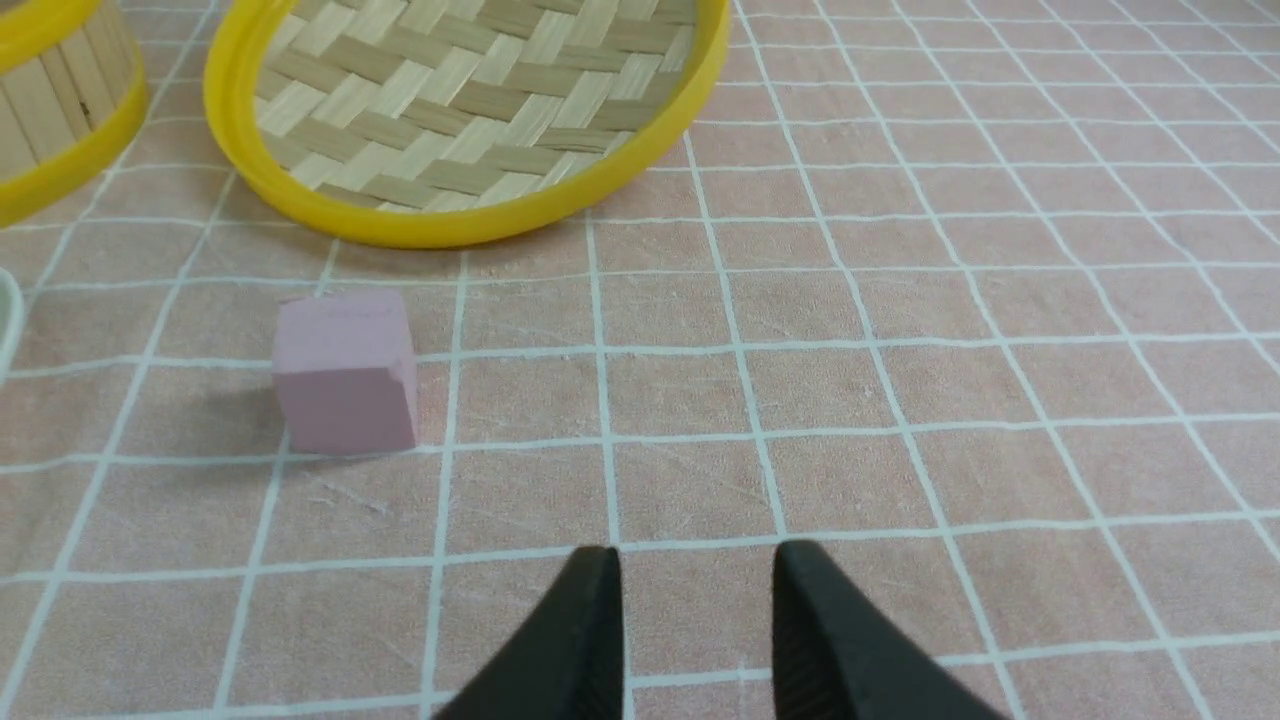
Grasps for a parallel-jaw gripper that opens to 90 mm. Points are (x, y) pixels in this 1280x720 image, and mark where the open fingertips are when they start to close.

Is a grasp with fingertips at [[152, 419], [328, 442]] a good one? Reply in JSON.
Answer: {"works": false, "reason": "finger_hits_object"}

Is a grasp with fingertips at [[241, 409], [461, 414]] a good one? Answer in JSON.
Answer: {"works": true}

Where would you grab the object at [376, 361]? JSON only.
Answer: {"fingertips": [[256, 403], [453, 384]]}

